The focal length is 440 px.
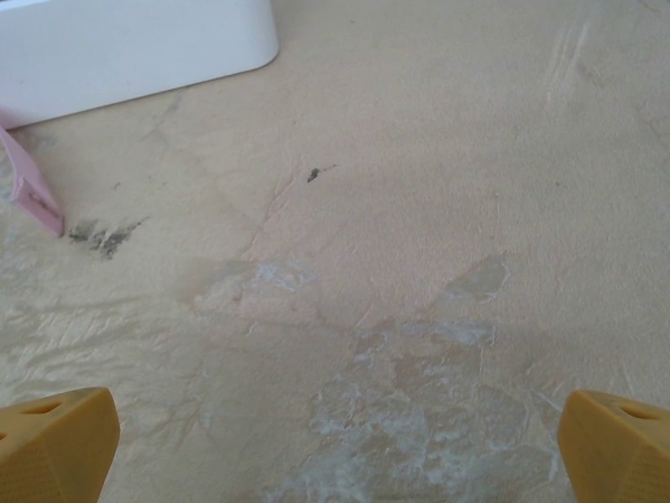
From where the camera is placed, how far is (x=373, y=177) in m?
0.195

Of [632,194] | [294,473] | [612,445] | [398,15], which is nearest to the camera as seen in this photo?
[612,445]

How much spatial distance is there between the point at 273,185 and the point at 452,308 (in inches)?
3.76

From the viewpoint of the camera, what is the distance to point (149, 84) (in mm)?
230

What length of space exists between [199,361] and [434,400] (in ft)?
0.264

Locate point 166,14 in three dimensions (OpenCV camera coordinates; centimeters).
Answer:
(-8.0, -11.2, 20.6)

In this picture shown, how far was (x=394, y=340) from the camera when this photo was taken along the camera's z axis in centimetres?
15.0

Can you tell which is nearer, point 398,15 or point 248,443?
point 248,443

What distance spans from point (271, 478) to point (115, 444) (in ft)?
0.164

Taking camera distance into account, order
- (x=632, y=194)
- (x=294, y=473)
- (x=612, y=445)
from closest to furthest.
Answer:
1. (x=612, y=445)
2. (x=294, y=473)
3. (x=632, y=194)

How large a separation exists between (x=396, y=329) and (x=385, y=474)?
4.6 cm

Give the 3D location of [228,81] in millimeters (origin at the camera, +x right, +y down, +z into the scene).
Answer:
(-60, -96, 246)

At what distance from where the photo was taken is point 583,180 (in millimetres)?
183

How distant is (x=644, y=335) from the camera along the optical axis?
142 mm

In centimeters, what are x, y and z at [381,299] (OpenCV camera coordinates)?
(1.7, 1.8, 15.9)

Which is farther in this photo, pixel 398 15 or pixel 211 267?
pixel 398 15

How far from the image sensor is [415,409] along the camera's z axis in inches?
5.35

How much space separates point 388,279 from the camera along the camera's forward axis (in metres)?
0.164

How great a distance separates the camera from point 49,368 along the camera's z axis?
0.511ft

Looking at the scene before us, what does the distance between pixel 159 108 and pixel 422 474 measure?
0.717 feet

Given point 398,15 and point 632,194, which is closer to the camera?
point 632,194

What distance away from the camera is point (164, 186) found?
204 millimetres

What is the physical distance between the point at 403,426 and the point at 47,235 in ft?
0.560
